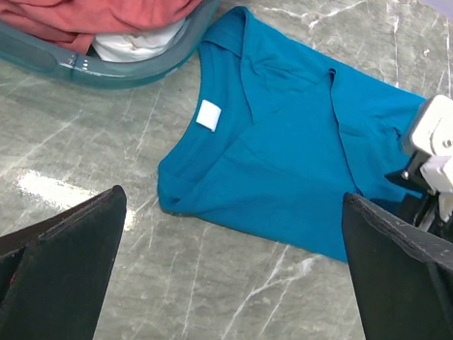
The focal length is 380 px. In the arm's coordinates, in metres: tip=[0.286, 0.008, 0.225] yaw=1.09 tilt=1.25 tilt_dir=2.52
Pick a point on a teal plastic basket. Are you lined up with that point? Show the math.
Teal plastic basket: at (37, 55)
Going straight down, the gripper lands at: (148, 247)
Offset right in the image ~ -0.103 m
Offset up in the image ~ 0.122 m
Image right, in the arm's axes = (cos(yaw), sin(yaw)) = (cos(1.09), sin(1.09)) = (0.462, 0.887)
Image up, in the arm's axes = (-sin(yaw), cos(yaw)) = (-0.887, 0.462)
Move = offset right * image right + offset up * image up = -0.103 * (0.462, 0.887) + 0.122 * (-0.887, 0.462) = (-0.156, -0.035) m
Target = tip + move = (0.286, 0.008) + (-0.156, -0.035) = (0.130, -0.027) m
Distance to move = sqrt((-0.156)**2 + (-0.035)**2) = 0.160 m
Lined up (within 0.02 m)? 0.160 >= 0.02, so no
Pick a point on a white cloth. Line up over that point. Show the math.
White cloth: at (142, 46)
Going straight down, the gripper lands at: (148, 247)
Offset right in the image ~ -0.029 m
Offset up in the image ~ 0.178 m
Image right, in the arm's axes = (cos(yaw), sin(yaw)) = (cos(1.09), sin(1.09)) = (0.462, 0.887)
Image up, in the arm's axes = (-sin(yaw), cos(yaw)) = (-0.887, 0.462)
Move = offset right * image right + offset up * image up = -0.029 * (0.462, 0.887) + 0.178 * (-0.887, 0.462) = (-0.171, 0.057) m
Target = tip + move = (0.286, 0.008) + (-0.171, 0.057) = (0.115, 0.065) m
Distance to move = sqrt((-0.171)**2 + 0.057**2) = 0.180 m
Lined up before the move (within 0.02 m)? 0.180 >= 0.02, so no
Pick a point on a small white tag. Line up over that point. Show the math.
Small white tag: at (208, 113)
Going straight down, the gripper lands at: (148, 247)
Offset right in the image ~ 0.045 m
Offset up in the image ~ 0.133 m
Image right, in the arm's axes = (cos(yaw), sin(yaw)) = (cos(1.09), sin(1.09)) = (0.462, 0.887)
Image up, in the arm's axes = (-sin(yaw), cos(yaw)) = (-0.887, 0.462)
Move = offset right * image right + offset up * image up = 0.045 * (0.462, 0.887) + 0.133 * (-0.887, 0.462) = (-0.097, 0.101) m
Target = tip + move = (0.286, 0.008) + (-0.097, 0.101) = (0.189, 0.109) m
Distance to move = sqrt((-0.097)**2 + 0.101**2) = 0.140 m
Lined up before the move (within 0.02 m)? 0.140 >= 0.02, so no
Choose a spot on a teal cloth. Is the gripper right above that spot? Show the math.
Teal cloth: at (310, 130)
Going straight down, the gripper lands at: (148, 247)
Offset right in the image ~ 0.164 m
Offset up in the image ~ 0.137 m
Image right, in the arm's axes = (cos(yaw), sin(yaw)) = (cos(1.09), sin(1.09)) = (0.462, 0.887)
Image up, in the arm's axes = (-sin(yaw), cos(yaw)) = (-0.887, 0.462)
Move = offset right * image right + offset up * image up = 0.164 * (0.462, 0.887) + 0.137 * (-0.887, 0.462) = (-0.046, 0.209) m
Target = tip + move = (0.286, 0.008) + (-0.046, 0.209) = (0.240, 0.217) m
Distance to move = sqrt((-0.046)**2 + 0.209**2) = 0.214 m
Lined up (within 0.02 m)? 0.214 >= 0.02, so no
